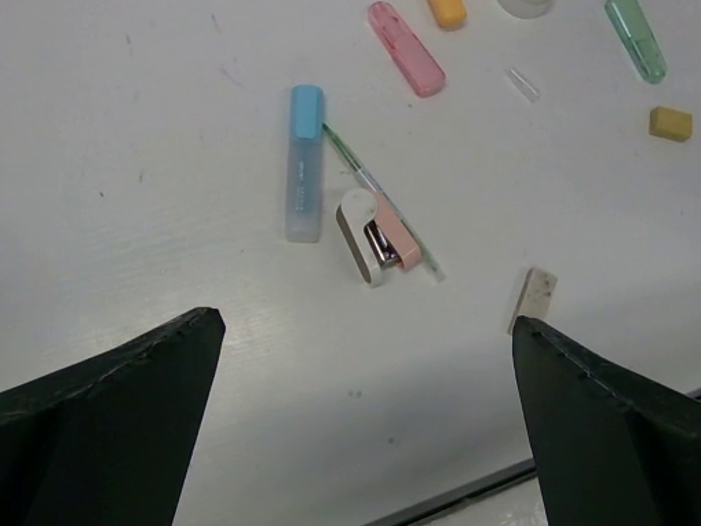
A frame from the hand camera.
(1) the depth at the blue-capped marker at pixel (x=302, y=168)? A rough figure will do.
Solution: 39 cm
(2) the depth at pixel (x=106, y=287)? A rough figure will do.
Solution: 37 cm
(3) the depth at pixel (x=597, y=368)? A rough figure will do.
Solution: 10 cm
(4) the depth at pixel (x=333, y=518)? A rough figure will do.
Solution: 36 cm
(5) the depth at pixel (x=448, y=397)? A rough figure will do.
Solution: 38 cm
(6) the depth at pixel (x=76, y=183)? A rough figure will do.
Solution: 38 cm
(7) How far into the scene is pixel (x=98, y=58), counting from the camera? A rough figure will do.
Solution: 40 cm
